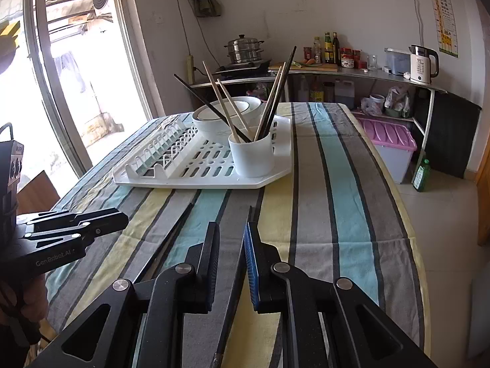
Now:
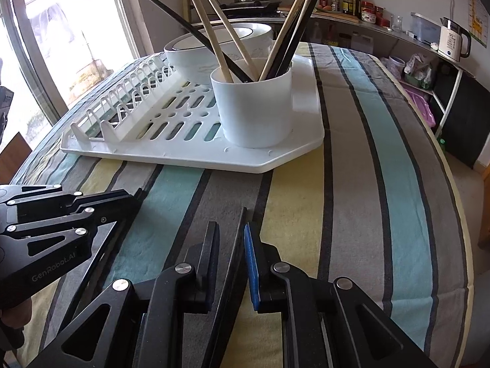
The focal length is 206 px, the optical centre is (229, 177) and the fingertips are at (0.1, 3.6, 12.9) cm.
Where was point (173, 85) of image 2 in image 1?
[196, 142]
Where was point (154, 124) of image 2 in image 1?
[189, 168]
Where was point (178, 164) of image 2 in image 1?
[210, 187]
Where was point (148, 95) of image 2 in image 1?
[182, 150]
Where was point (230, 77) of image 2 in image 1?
[238, 139]
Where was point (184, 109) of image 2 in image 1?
[208, 159]
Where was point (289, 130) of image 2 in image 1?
[273, 166]
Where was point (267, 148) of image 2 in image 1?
[260, 177]
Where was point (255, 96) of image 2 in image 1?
[253, 150]
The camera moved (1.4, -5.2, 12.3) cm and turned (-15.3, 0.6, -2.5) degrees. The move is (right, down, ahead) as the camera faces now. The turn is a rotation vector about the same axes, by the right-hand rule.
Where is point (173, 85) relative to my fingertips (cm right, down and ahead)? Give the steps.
Match in image 1: (196, 142)
Lens distortion: too large to triangulate
Depth by eye ~ 27.3 cm
Right of the camera ~ -8.3 cm
Down from the camera ~ -13.6 cm
From the fingertips = (right, down, depth) - fingertips = (-8.3, -13.6, 27.3) - (0.1, 3.6, 12.9) = (-8.4, -17.2, 14.4) cm
Between the fingers? no
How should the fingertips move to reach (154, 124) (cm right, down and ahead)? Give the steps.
Match in image 1: (189, 168)
Lens distortion: too large to triangulate
Depth by eye ~ 21.2 cm
Right of the camera ~ -8.4 cm
Down from the camera ~ -5.9 cm
From the fingertips = (right, down, depth) - fingertips = (-8.4, -5.9, 21.2) - (0.1, 3.6, 12.9) = (-8.5, -9.5, 8.3) cm
Between the fingers? no
